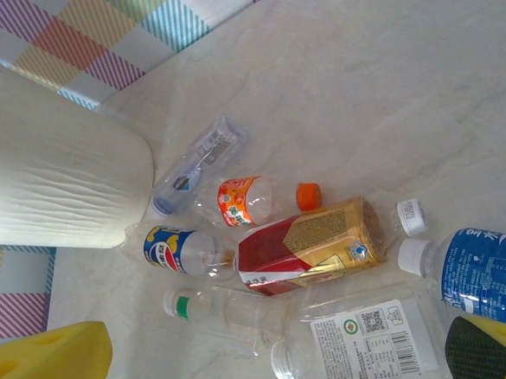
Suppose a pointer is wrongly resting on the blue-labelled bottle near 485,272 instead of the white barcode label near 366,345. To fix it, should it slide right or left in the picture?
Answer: Left
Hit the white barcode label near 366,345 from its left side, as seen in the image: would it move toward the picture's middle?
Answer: No
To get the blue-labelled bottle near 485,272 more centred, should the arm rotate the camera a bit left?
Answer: No
